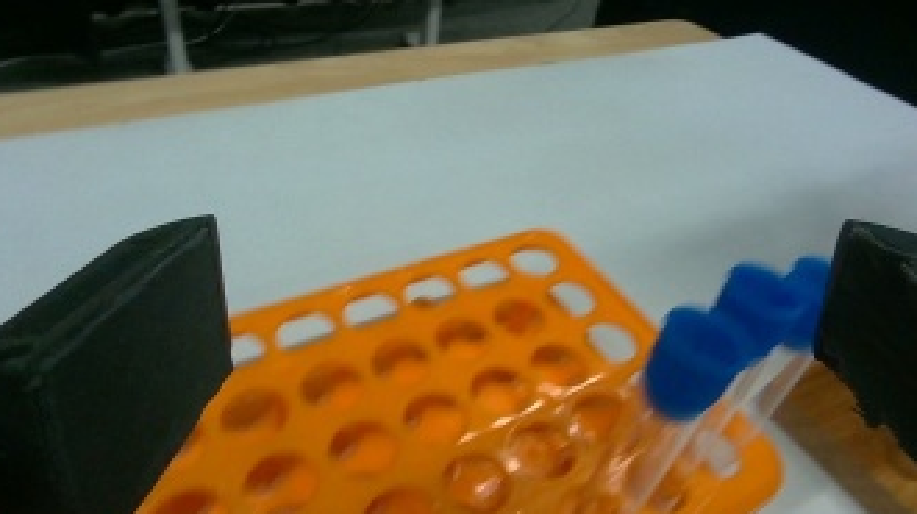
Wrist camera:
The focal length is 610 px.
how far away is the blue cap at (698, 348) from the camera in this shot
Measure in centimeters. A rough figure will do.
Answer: roughly 11 centimeters
